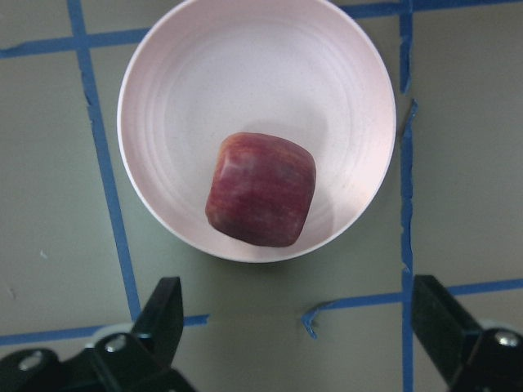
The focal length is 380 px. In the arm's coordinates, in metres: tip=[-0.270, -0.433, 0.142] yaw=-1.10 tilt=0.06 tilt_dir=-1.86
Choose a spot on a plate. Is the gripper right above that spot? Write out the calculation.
Plate: at (289, 69)
Going straight down, the gripper lands at: (284, 227)
Error right in the image: about 0.009 m
Error up in the image: about 0.097 m
Image right, in the arm's axes = (cos(yaw), sin(yaw)) = (cos(-1.10), sin(-1.10)) = (0.454, -0.891)
Image up, in the arm's axes = (-sin(yaw), cos(yaw)) = (0.891, 0.454)
Move = error right * image right + error up * image up = 0.009 * (0.454, -0.891) + 0.097 * (0.891, 0.454) = (0.091, 0.036) m
New position = tip + move = (-0.270, -0.433) + (0.091, 0.036) = (-0.179, -0.397) m
Distance to move = sqrt(0.091^2 + 0.036^2) = 0.098 m
Lined up (within 0.02 m)? 0.098 >= 0.02, so no
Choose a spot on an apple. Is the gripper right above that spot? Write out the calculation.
Apple: at (264, 180)
Going straight down, the gripper lands at: (284, 227)
Error right in the image: about -0.012 m
Error up in the image: about 0.030 m
Image right, in the arm's axes = (cos(yaw), sin(yaw)) = (cos(-1.10), sin(-1.10)) = (0.454, -0.891)
Image up, in the arm's axes = (-sin(yaw), cos(yaw)) = (0.891, 0.454)
Move = error right * image right + error up * image up = -0.012 * (0.454, -0.891) + 0.030 * (0.891, 0.454) = (0.021, 0.024) m
New position = tip + move = (-0.270, -0.433) + (0.021, 0.024) = (-0.249, -0.409) m
Distance to move = sqrt(0.021^2 + 0.024^2) = 0.032 m
Lined up (within 0.02 m)? 0.032 >= 0.02, so no
